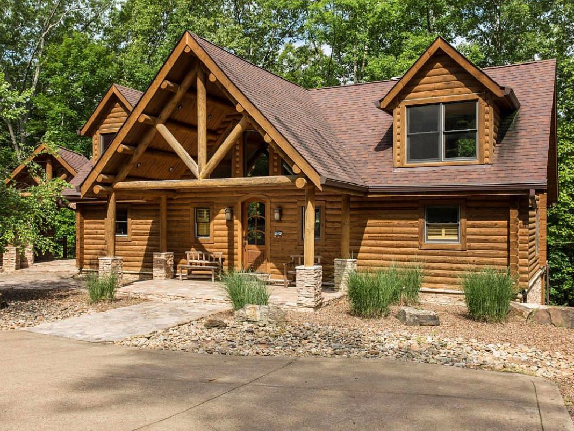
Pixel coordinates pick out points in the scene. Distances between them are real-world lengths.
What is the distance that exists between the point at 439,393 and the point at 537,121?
33.1 ft

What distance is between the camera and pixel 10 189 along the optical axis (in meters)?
12.3

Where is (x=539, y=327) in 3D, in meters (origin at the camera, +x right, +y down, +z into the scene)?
(4.79, 2.12, 9.88)

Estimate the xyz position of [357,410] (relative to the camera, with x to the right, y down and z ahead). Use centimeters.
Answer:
(73, 202, 537)

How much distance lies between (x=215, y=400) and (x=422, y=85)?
10633 mm

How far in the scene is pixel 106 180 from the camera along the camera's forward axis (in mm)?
13993

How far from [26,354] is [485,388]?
652 centimetres

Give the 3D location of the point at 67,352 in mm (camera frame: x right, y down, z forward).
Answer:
(-3434, 2135, 8026)

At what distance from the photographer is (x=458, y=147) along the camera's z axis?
1598 cm

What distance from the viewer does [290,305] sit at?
11566 mm

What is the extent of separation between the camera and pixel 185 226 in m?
16.8

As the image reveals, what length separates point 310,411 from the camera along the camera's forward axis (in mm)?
5361

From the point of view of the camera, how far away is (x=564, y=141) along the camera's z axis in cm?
2466

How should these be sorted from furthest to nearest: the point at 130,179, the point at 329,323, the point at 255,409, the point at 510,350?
1. the point at 130,179
2. the point at 329,323
3. the point at 510,350
4. the point at 255,409

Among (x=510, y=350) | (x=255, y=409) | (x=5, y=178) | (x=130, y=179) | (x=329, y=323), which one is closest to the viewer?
(x=255, y=409)

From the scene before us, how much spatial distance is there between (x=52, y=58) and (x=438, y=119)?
2720 cm

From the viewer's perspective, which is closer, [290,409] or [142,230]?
[290,409]

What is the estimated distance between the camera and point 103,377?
6.53m

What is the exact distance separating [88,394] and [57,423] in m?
0.90

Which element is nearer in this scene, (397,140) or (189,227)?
(397,140)

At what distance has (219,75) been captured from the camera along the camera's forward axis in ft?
39.8

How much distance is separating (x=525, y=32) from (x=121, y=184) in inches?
951

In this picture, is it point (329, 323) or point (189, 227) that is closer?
point (329, 323)
